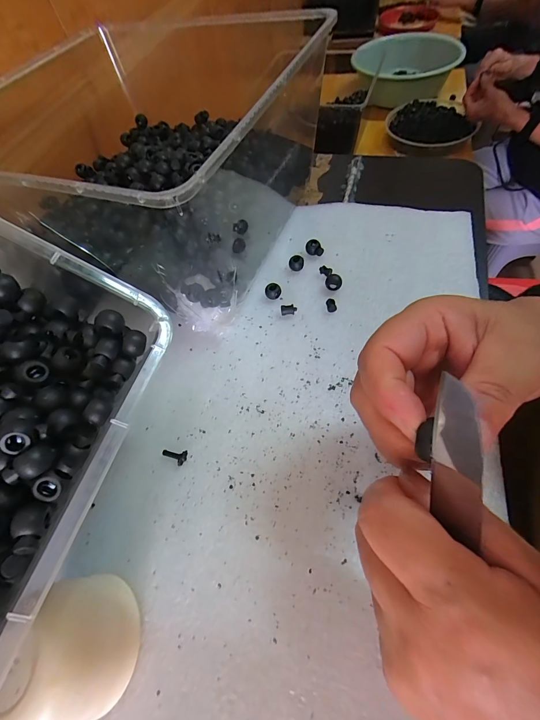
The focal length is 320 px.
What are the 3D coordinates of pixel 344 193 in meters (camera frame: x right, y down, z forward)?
(0.094, -0.210, 0.405)

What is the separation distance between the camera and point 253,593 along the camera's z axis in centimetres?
18.3

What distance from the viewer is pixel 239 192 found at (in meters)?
0.303

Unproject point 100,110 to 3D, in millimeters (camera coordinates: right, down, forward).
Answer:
(-233, -342, 440)

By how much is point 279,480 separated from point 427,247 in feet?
0.899

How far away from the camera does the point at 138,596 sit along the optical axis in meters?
0.195

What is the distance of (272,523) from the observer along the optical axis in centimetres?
20.7

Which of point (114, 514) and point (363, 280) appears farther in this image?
point (363, 280)

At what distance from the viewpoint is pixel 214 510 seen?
0.214m

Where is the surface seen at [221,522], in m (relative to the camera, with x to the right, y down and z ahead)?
(-0.031, 0.106, 0.209)

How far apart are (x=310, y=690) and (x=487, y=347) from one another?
187mm

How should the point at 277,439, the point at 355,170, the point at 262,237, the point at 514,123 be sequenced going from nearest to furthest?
the point at 277,439 < the point at 262,237 < the point at 355,170 < the point at 514,123

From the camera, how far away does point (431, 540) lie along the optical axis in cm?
11.2

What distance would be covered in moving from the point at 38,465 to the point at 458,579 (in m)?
0.172

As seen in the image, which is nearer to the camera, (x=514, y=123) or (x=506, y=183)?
(x=514, y=123)

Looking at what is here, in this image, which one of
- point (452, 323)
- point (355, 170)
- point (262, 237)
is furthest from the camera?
point (355, 170)

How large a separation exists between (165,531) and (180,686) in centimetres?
7.5

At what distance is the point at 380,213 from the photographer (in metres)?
0.355

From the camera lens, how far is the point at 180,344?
0.304 metres

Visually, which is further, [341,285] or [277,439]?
[341,285]

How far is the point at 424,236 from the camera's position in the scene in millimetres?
336

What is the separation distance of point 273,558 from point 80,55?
57.9cm

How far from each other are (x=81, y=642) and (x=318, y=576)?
12.7cm
